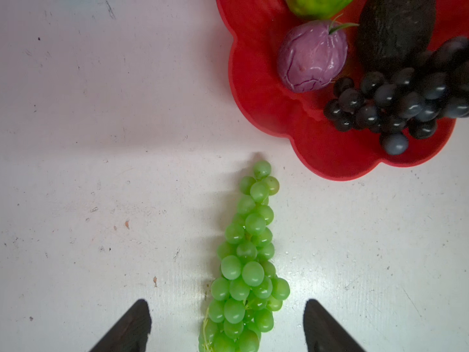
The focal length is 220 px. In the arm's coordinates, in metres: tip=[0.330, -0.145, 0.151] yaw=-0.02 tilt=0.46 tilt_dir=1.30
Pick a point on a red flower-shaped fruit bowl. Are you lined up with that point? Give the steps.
Red flower-shaped fruit bowl: pixel (339, 155)
Going straight down, the gripper lands at: (209, 237)
Error right in the image ≈ 0.122 m
Error up in the image ≈ 0.078 m
Image right, in the arm's axes = (cos(yaw), sin(yaw)) = (cos(-0.02), sin(-0.02)) = (1.000, -0.020)
Image up, in the arm's axes = (-sin(yaw), cos(yaw)) = (0.020, 1.000)
Move = error right × image right + error up × image up = 0.122 × (1.000, -0.020) + 0.078 × (0.020, 1.000) = (0.124, 0.076) m
New position = tip + move = (0.330, -0.145) + (0.124, 0.076) = (0.454, -0.069) m
Distance to move = √(0.124² + 0.076²) = 0.145 m
Lined up (within 0.02 m)? 0.145 ≥ 0.02, so no
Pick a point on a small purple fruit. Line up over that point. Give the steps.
Small purple fruit: pixel (313, 49)
Going straight down, the gripper lands at: (209, 237)
Error right in the image ≈ 0.085 m
Error up in the image ≈ 0.158 m
Image right, in the arm's axes = (cos(yaw), sin(yaw)) = (cos(-0.02), sin(-0.02)) = (1.000, -0.020)
Image up, in the arm's axes = (-sin(yaw), cos(yaw)) = (0.020, 1.000)
Move = error right × image right + error up × image up = 0.085 × (1.000, -0.020) + 0.158 × (0.020, 1.000) = (0.088, 0.156) m
New position = tip + move = (0.330, -0.145) + (0.088, 0.156) = (0.418, 0.011) m
Distance to move = √(0.088² + 0.156²) = 0.179 m
Lined up to begin with (within 0.02 m)? 0.179 ≥ 0.02, so no
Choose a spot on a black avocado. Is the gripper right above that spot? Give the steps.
Black avocado: pixel (395, 30)
Going straight down, the gripper lands at: (209, 237)
Error right in the image ≈ 0.161 m
Error up in the image ≈ 0.179 m
Image right, in the arm's axes = (cos(yaw), sin(yaw)) = (cos(-0.02), sin(-0.02)) = (1.000, -0.020)
Image up, in the arm's axes = (-sin(yaw), cos(yaw)) = (0.020, 1.000)
Move = error right × image right + error up × image up = 0.161 × (1.000, -0.020) + 0.179 × (0.020, 1.000) = (0.165, 0.176) m
New position = tip + move = (0.330, -0.145) + (0.165, 0.176) = (0.495, 0.031) m
Distance to move = √(0.165² + 0.176²) = 0.241 m
Lined up (within 0.02 m)? 0.241 ≥ 0.02, so no
